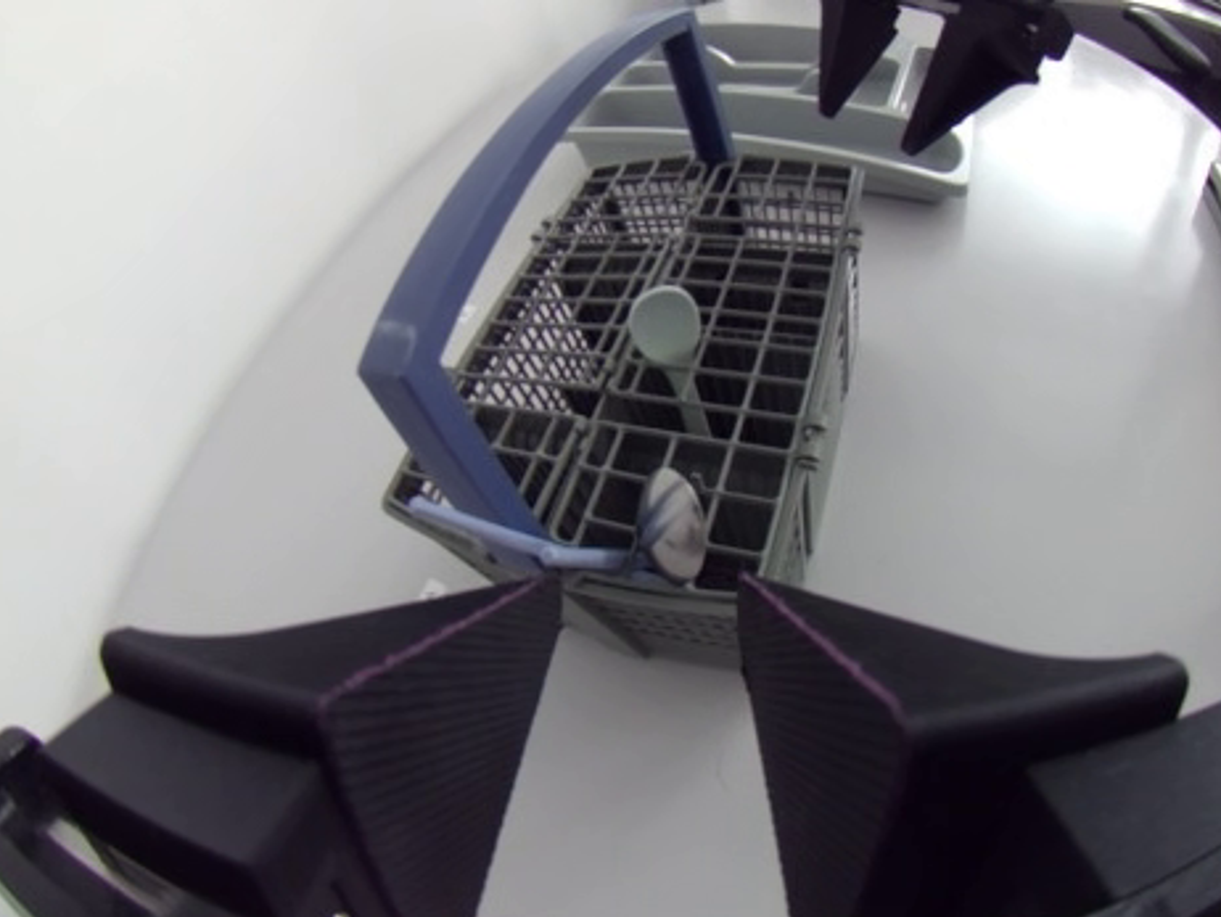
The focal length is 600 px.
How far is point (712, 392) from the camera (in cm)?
21.5
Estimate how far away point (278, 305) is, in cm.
54.7
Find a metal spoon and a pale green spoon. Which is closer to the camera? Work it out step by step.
Metal spoon: pixel (672, 516), depth ≈ 15.6 cm
Pale green spoon: pixel (664, 323), depth ≈ 20.2 cm
Comparison: 15.6 < 20.2
Closer: metal spoon
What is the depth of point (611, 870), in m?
0.22
